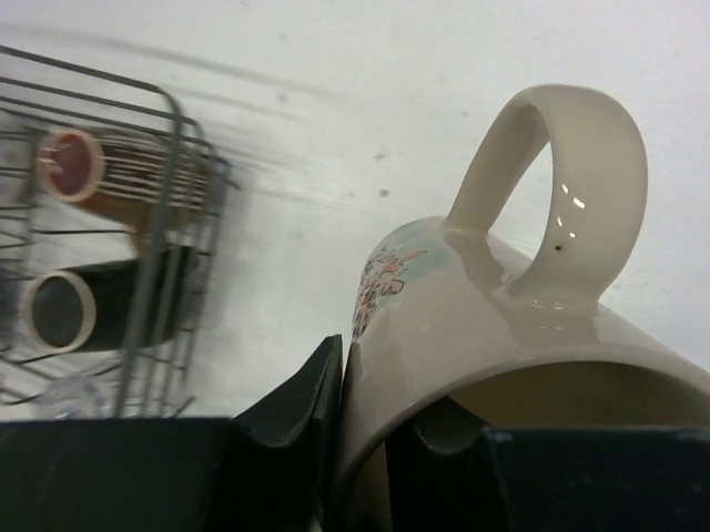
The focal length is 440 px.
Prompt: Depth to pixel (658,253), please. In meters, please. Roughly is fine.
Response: 0.27 meters.

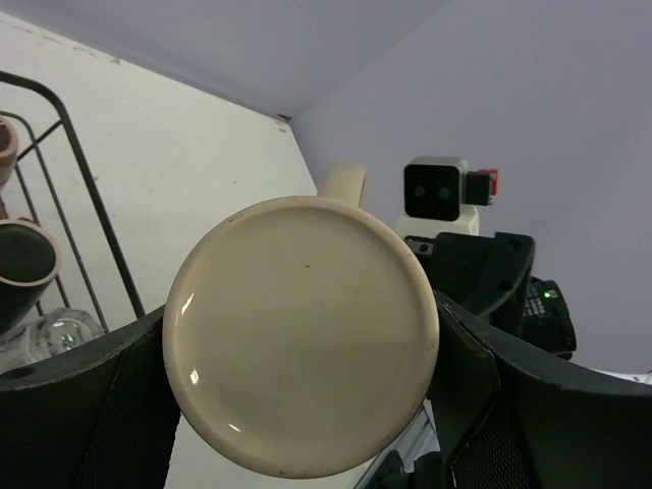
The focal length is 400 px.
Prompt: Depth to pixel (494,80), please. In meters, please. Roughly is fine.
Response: 0.80 meters.

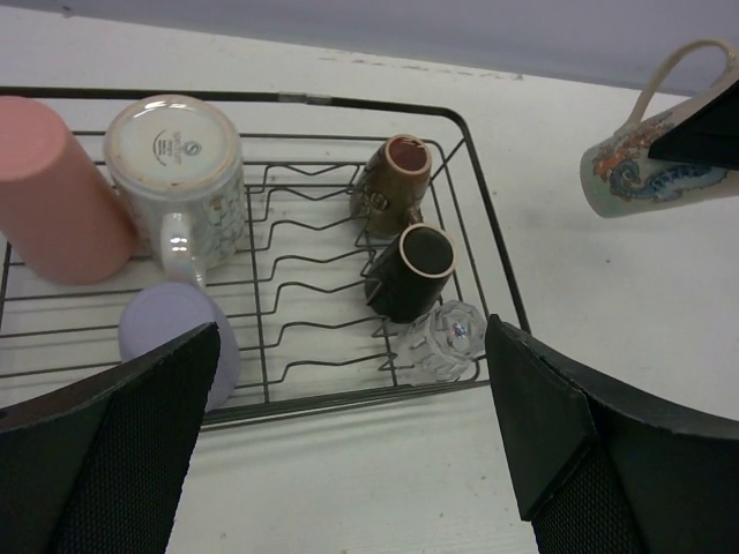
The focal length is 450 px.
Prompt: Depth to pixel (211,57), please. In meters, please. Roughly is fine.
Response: 0.52 meters.

